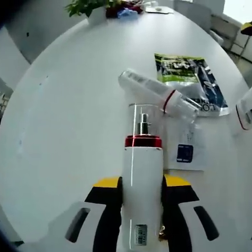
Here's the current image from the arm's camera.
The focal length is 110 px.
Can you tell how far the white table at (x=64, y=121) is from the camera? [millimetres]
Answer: 183mm
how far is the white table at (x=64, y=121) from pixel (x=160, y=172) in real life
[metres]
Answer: 0.179m
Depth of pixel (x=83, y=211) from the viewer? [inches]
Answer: 2.1in
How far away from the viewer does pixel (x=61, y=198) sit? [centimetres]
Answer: 13.1cm
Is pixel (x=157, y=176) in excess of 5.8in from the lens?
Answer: no
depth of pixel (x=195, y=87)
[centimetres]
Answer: 15.2cm
